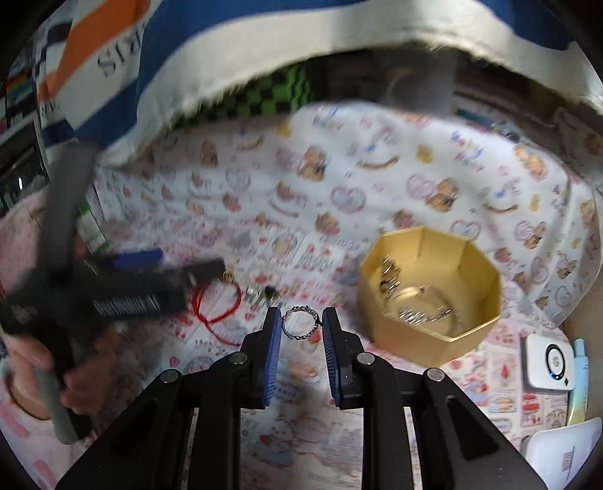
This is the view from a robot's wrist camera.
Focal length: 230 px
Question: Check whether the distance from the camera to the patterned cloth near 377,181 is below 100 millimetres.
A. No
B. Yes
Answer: A

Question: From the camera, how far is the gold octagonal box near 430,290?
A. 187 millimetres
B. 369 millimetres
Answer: A

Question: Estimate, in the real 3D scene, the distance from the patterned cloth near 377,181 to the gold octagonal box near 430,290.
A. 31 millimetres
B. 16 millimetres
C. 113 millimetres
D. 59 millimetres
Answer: C

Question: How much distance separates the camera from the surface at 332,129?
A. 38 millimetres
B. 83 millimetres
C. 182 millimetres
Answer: C

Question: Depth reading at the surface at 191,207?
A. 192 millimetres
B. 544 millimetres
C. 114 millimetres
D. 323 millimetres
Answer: D

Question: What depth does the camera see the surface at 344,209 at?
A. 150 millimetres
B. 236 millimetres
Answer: B

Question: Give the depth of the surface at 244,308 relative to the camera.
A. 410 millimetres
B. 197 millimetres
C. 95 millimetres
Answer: B

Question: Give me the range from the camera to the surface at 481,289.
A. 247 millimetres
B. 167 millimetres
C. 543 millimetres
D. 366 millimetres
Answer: B

